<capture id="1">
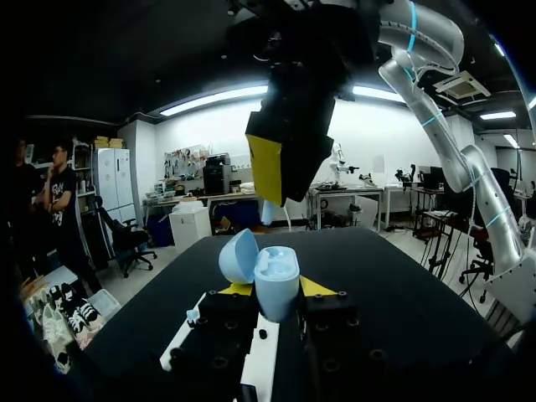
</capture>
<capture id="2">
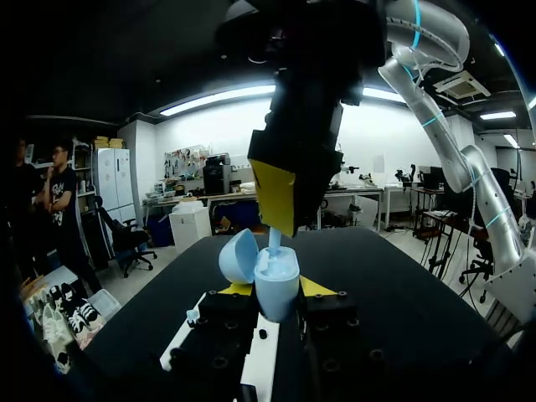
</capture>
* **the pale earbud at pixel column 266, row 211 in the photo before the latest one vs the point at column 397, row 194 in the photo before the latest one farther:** The point at column 397, row 194 in the photo before the latest one.
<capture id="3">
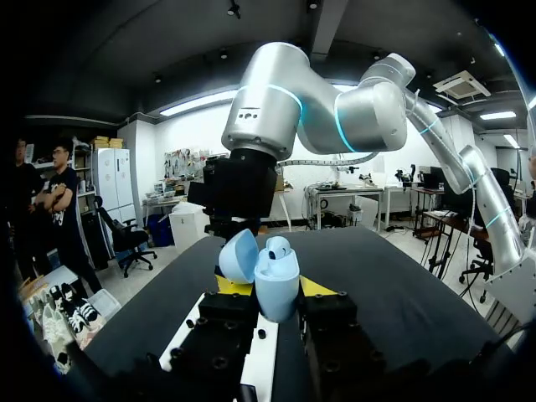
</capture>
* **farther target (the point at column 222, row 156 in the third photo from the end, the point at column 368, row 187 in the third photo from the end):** The point at column 222, row 156 in the third photo from the end.
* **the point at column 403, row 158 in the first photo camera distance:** 2.75 metres.
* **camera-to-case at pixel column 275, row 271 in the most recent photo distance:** 0.09 metres.
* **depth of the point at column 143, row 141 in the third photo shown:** 2.62 metres.
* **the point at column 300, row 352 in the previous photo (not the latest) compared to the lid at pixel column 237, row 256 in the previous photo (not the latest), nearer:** The lid at pixel column 237, row 256 in the previous photo (not the latest).
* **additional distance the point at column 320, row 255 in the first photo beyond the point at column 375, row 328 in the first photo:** 0.27 metres.
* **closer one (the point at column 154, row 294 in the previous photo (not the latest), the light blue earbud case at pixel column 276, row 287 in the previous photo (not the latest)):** The light blue earbud case at pixel column 276, row 287 in the previous photo (not the latest).
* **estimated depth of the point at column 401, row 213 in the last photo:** 3.08 metres.
